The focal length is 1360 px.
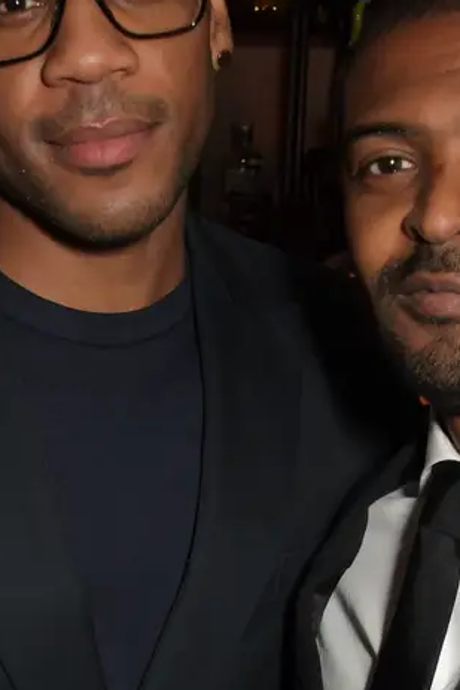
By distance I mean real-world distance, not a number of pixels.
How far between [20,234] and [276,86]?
2822 millimetres

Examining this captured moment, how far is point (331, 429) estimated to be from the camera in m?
1.52

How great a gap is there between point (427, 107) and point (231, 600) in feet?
1.66

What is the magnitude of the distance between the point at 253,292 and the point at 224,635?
0.45 meters

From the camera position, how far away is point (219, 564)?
1.32 metres

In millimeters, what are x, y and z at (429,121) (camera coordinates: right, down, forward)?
(175, -196, 1206)

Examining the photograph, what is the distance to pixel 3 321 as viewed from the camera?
138 cm

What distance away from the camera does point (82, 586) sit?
1272 millimetres

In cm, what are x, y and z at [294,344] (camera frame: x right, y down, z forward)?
(7, 0, 156)

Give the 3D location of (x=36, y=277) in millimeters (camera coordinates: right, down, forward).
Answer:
(-195, -67, 1400)

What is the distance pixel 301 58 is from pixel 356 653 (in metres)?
2.48

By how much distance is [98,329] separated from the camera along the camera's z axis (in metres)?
1.40

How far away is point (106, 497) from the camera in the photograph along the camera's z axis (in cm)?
133

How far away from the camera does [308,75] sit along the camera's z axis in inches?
156

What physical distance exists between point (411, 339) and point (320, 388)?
33cm

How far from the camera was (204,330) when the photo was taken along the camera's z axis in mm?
1466

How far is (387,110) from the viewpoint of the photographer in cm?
124

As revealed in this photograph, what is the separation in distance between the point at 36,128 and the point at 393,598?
56cm

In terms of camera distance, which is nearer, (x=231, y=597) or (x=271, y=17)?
(x=231, y=597)

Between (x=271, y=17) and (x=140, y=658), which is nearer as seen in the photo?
(x=140, y=658)

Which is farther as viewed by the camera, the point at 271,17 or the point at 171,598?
the point at 271,17
